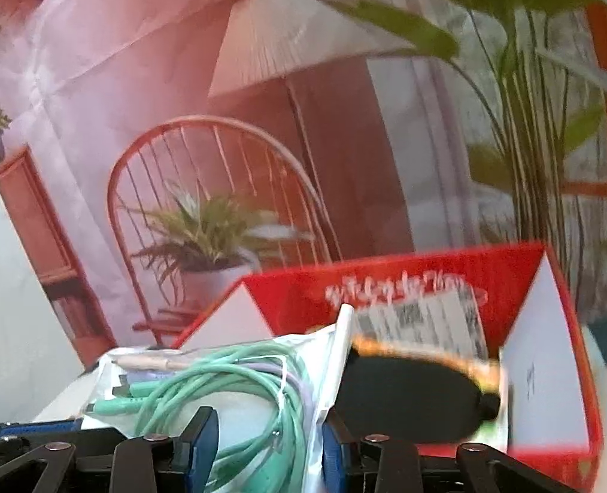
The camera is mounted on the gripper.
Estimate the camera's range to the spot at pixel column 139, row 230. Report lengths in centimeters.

About 77.0 cm.

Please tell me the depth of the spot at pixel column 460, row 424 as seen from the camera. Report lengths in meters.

0.253 m or so.

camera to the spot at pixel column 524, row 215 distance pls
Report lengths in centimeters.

I'd estimate 52.9 cm.

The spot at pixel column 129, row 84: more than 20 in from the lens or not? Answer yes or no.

Yes.

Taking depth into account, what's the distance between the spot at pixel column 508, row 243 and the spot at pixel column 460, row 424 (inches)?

~14.3 in

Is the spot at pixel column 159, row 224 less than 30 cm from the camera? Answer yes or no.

No.

